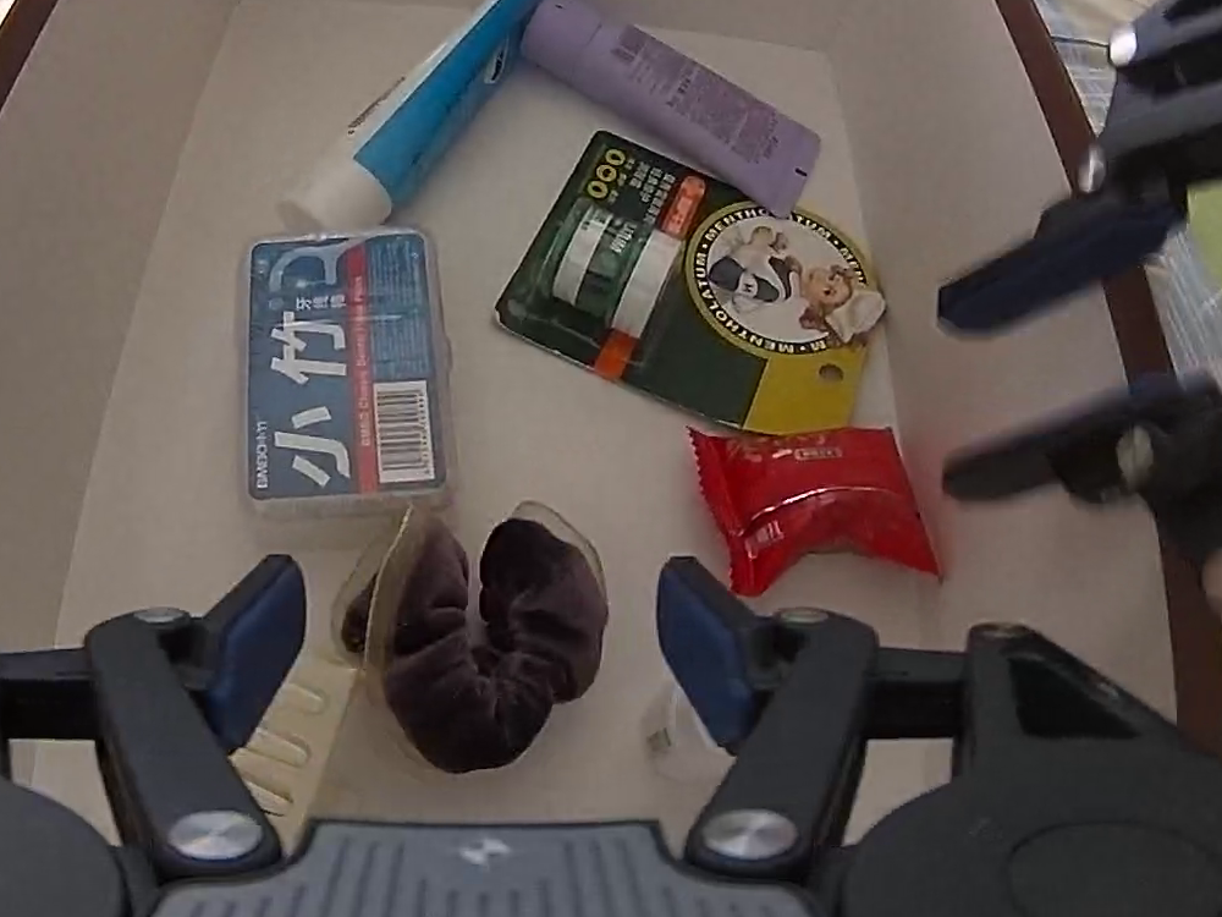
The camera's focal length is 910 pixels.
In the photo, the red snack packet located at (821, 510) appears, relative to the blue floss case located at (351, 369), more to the right.
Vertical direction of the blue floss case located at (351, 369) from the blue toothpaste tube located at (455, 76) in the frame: down
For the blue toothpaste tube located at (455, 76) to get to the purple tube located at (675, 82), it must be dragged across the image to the right.
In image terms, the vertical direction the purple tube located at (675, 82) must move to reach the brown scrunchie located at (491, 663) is down.
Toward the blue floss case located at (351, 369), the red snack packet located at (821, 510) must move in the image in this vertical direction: up.
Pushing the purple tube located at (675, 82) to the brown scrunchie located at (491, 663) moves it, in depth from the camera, closer
